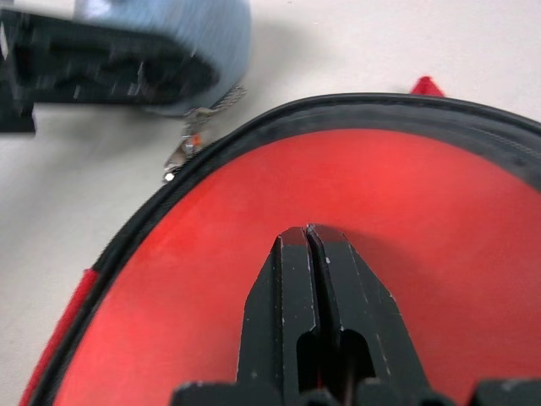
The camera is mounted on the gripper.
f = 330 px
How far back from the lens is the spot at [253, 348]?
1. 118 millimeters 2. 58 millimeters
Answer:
2. 58 millimeters
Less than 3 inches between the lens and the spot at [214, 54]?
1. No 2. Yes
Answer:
1. No
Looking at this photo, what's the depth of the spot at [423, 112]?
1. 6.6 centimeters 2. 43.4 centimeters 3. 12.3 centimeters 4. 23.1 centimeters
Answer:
3. 12.3 centimeters
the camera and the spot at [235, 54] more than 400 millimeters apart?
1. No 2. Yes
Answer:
1. No
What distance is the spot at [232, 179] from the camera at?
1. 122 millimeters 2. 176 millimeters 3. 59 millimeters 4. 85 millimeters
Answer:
1. 122 millimeters
